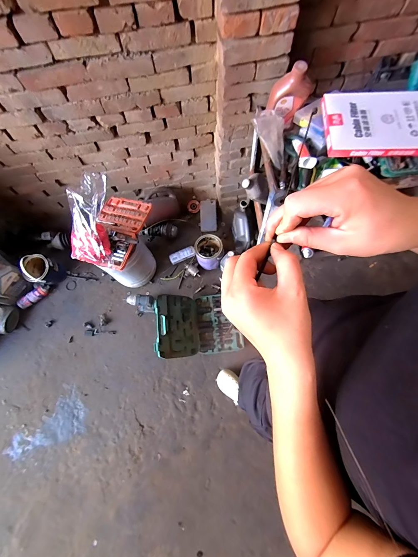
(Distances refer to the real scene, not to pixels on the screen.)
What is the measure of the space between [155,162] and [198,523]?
1728mm

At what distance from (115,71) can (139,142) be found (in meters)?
0.303

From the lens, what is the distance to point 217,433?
3.951 feet

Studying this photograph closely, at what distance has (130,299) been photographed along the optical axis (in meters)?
1.187

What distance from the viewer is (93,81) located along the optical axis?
2.893 feet

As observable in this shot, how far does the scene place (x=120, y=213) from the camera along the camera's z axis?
1.196 m

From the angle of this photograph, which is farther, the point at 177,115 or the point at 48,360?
the point at 48,360

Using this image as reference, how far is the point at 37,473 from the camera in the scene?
115.7cm

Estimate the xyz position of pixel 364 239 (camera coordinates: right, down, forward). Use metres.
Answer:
(0.133, -0.034, 0.210)

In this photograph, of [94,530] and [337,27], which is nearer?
[337,27]

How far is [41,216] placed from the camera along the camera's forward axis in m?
1.480

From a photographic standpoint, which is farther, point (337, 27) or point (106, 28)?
point (337, 27)

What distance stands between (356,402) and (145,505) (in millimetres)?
1349

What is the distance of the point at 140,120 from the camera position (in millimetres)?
1041

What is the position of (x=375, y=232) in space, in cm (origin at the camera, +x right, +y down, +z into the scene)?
(13.6, -3.8, 20.2)

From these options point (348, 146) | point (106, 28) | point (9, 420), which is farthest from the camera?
point (9, 420)

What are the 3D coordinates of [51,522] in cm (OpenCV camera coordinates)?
(-68.9, 106.3, 107.3)

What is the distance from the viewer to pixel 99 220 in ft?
3.901

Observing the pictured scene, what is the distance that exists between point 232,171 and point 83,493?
1.690 metres

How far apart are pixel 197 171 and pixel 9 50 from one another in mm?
840

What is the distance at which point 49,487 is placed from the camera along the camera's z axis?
3.704 ft

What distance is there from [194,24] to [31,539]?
205.6cm

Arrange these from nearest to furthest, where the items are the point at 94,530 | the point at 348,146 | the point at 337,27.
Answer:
the point at 348,146 → the point at 337,27 → the point at 94,530
